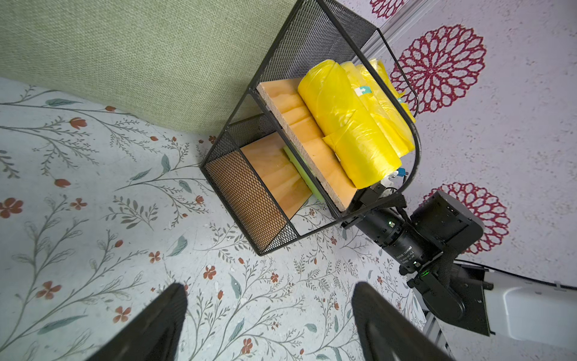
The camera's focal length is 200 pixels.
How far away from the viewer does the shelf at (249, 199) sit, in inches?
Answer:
Approximately 10.9 inches.
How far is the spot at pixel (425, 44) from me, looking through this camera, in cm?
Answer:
Approximately 55.7 centimetres.
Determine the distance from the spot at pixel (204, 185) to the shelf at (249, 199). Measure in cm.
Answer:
Approximately 7.6 centimetres.
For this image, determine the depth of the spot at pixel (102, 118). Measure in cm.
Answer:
Approximately 25.5 centimetres.
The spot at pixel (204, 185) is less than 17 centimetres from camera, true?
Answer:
No.
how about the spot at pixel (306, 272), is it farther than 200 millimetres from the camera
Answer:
Yes.
